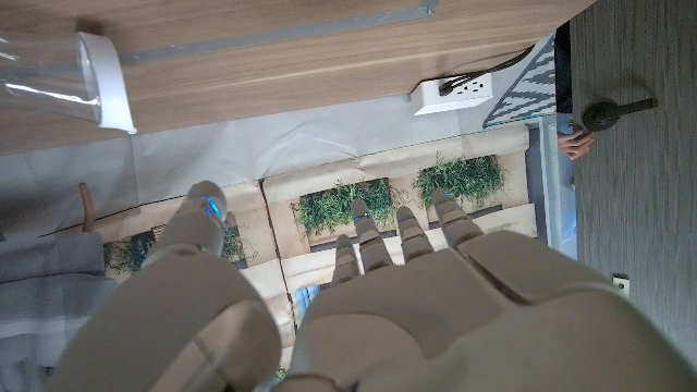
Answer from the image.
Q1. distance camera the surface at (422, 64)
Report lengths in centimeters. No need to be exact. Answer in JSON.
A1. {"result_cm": 38}

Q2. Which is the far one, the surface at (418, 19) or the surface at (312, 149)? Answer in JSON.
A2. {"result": "surface at (312, 149)"}

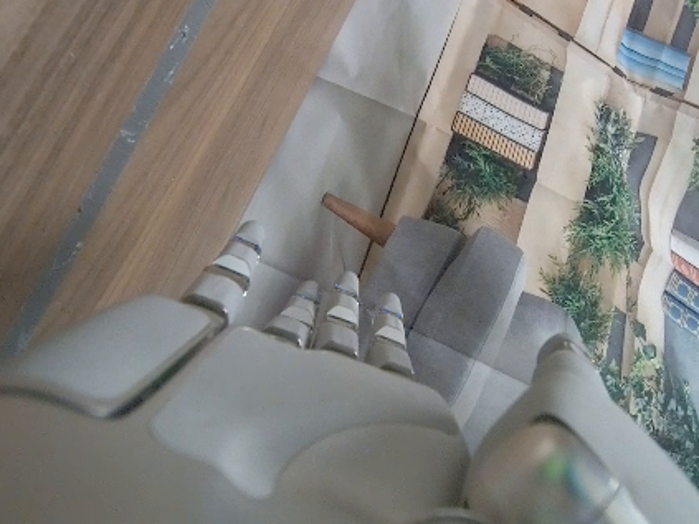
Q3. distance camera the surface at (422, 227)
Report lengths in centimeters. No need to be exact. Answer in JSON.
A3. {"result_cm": 46}

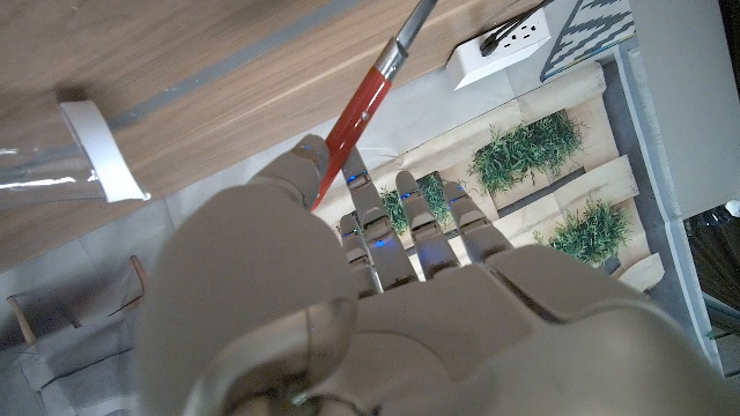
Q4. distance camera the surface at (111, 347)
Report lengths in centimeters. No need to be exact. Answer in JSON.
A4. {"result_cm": 58}

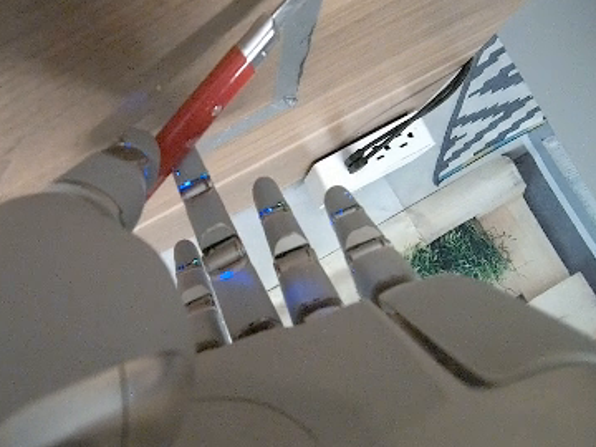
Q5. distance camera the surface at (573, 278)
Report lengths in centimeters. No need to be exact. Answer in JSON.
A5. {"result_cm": 62}

